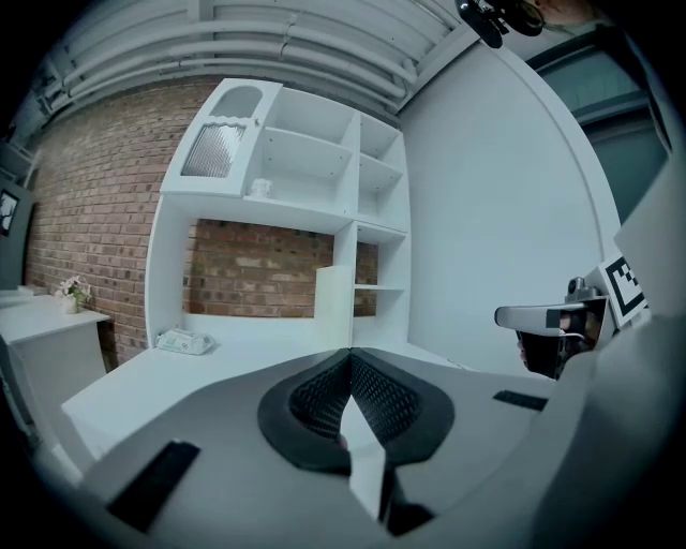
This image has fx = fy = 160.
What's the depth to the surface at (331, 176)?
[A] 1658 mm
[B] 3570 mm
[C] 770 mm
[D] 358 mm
C

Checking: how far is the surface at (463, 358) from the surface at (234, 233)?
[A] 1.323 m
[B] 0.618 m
A

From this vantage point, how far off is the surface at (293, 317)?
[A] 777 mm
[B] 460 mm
A

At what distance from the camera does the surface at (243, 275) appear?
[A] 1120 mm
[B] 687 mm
B

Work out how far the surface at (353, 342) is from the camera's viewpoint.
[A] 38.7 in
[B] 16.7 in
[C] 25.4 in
C

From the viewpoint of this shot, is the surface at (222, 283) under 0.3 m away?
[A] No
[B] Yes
A

